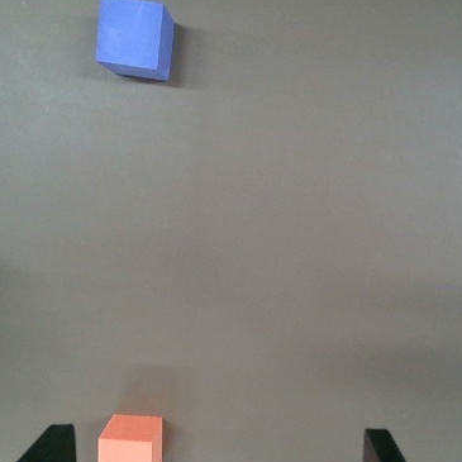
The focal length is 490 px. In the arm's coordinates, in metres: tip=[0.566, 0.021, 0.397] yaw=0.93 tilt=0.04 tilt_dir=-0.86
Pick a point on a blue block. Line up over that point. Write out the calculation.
Blue block: pixel (136, 28)
Where the gripper would land: (246, 256)
Error right in the picture ≈ -0.100 m
Error up in the picture ≈ 0.230 m
Picture right, in the arm's axes = (cos(yaw), sin(yaw)) = (cos(0.93), sin(0.93)) = (0.598, 0.802)
Picture up, in the arm's axes = (-sin(yaw), cos(yaw)) = (-0.802, 0.598)
Move = error right × picture right + error up × picture up = -0.100 × (0.598, 0.802) + 0.230 × (-0.802, 0.598) = (-0.244, 0.057) m
New position = tip + move = (0.566, 0.021) + (-0.244, 0.057) = (0.322, 0.078) m
Distance to move = √((-0.244)² + 0.057²) = 0.251 m
Already lined up (within 0.02 m)? 0.251 ≥ 0.02, so no
